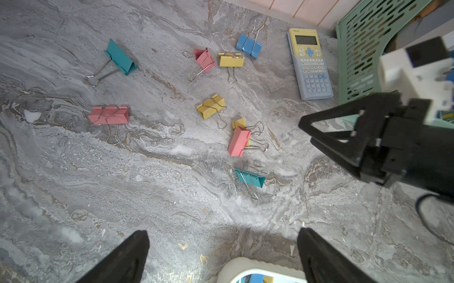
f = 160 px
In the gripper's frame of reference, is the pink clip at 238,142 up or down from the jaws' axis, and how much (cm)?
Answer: Down by 3.6 centimeters.
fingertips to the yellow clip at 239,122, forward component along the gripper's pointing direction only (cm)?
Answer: 22.3 centimeters.
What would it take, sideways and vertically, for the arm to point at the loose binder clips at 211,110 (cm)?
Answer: Left by 2.1 centimeters / up by 0.9 centimeters.
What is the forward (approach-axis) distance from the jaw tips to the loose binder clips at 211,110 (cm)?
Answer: 22.4 centimeters.
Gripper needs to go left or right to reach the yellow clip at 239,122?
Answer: Right.
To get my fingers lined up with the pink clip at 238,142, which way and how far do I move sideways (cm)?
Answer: Right by 2.8 centimeters.
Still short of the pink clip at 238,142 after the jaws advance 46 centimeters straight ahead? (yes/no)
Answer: No.
